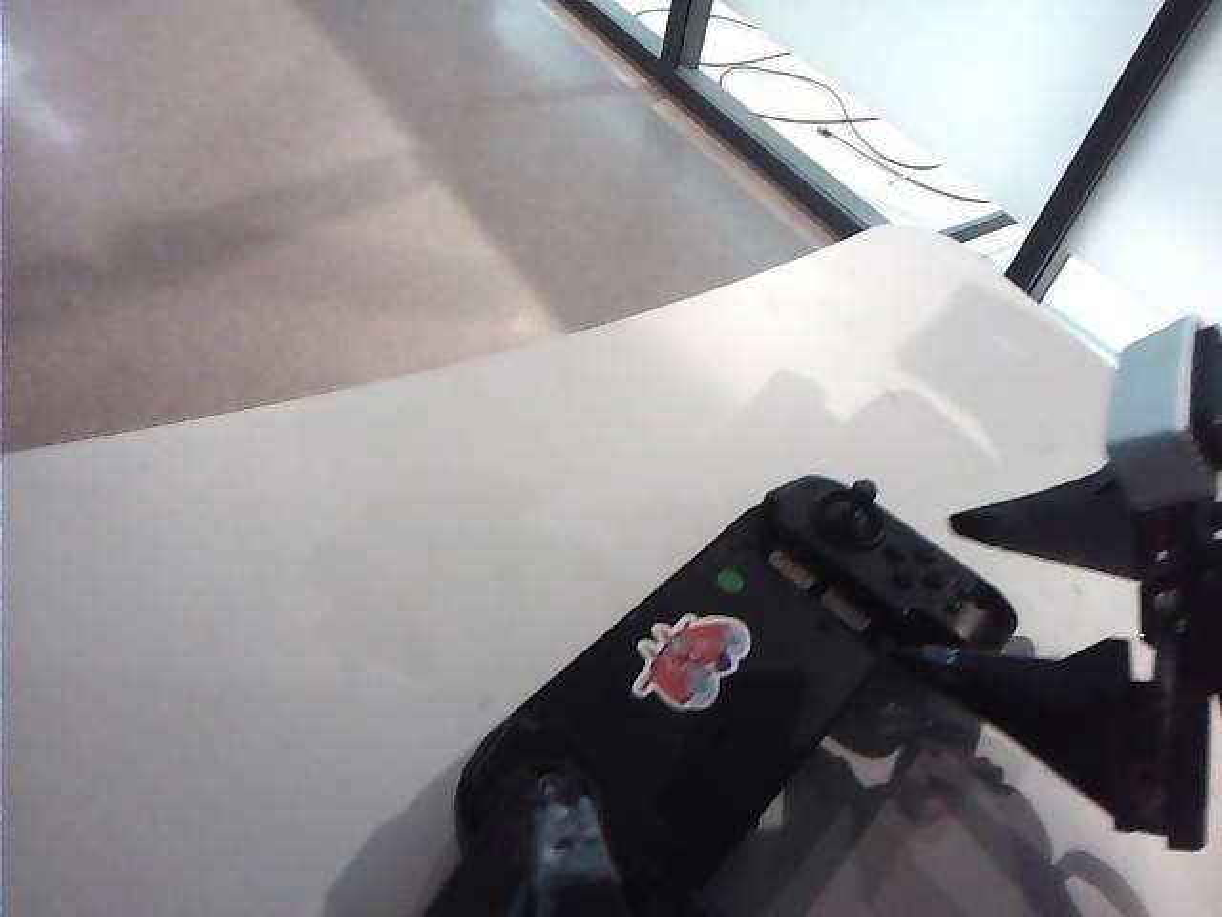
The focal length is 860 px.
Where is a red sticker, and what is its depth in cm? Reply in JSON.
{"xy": [694, 654], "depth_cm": 31.1}
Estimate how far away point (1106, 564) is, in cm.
34.7
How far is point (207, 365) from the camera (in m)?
1.334
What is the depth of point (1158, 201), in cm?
131.7
